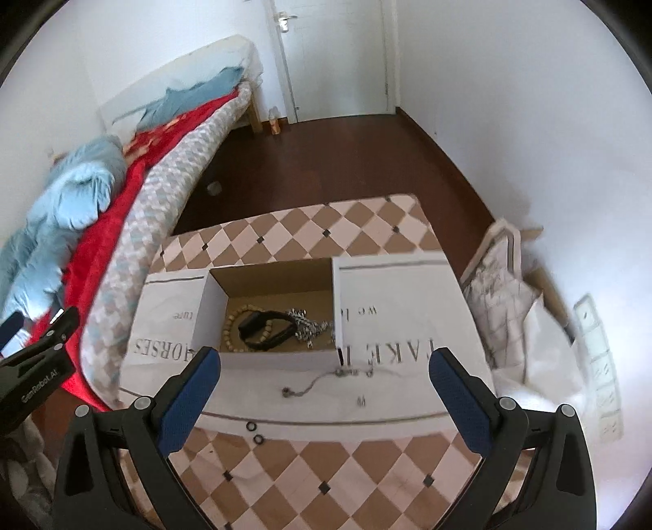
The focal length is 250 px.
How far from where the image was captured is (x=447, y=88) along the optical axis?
3.081 feet

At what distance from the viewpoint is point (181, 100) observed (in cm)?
125.2

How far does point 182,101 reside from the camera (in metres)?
1.247

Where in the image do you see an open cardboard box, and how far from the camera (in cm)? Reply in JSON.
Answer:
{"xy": [212, 299], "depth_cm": 32.9}

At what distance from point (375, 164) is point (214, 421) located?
1451 mm

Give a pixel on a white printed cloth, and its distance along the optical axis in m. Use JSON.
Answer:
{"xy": [407, 322], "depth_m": 0.325}

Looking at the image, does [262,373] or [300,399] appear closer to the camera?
[300,399]

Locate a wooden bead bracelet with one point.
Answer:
[229,327]

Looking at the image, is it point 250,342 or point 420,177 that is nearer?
point 250,342

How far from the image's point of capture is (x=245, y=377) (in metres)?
0.304

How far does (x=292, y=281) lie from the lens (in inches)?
13.77

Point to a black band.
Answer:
(267, 326)

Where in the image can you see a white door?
(338, 56)

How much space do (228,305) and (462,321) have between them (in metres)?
0.350

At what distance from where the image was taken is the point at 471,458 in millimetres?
206

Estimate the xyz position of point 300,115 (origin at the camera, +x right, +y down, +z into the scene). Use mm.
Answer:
(-211, -1388, 1845)

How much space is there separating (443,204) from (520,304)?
0.691 m

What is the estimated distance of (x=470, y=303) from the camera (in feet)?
2.029

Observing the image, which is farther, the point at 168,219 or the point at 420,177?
the point at 420,177

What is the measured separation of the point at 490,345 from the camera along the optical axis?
55.4 cm

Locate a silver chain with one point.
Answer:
(307, 322)

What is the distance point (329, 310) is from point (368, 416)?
0.153 meters

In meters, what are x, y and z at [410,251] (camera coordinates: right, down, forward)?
(0.141, -0.041, 0.392)
